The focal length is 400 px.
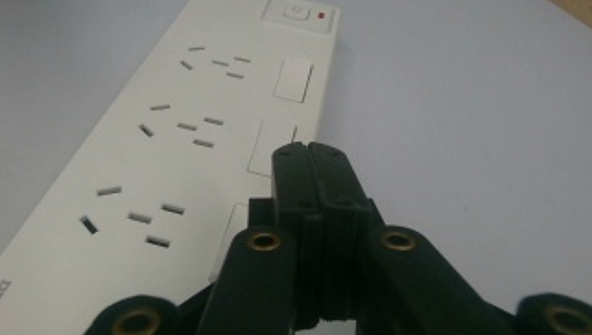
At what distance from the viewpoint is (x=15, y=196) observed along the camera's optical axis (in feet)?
0.504

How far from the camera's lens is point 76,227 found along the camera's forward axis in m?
0.125

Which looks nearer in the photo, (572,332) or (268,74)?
(572,332)

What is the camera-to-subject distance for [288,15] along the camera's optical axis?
0.220 m

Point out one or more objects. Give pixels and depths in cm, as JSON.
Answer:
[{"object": "red indicator", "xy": [321, 15], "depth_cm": 22.5}, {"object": "main button", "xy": [292, 8], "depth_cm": 22.5}]

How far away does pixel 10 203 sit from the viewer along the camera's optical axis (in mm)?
151

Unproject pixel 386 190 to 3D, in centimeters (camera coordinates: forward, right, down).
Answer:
(18.8, 4.1, 1.0)

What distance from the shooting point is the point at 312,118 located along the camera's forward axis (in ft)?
0.570

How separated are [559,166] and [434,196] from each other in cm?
7.8

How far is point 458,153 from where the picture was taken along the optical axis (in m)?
0.211

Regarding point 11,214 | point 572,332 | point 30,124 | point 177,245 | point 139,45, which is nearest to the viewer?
point 572,332

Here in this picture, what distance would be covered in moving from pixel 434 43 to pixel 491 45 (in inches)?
1.69

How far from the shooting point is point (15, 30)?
8.52 inches

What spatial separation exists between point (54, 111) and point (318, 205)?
0.535 feet

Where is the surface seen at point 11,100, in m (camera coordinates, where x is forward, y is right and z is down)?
(0.184, -0.140, -0.033)

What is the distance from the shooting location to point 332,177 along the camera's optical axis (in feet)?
0.300

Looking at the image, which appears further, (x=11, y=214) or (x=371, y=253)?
(x=11, y=214)

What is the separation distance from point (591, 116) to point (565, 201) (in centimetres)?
8.0
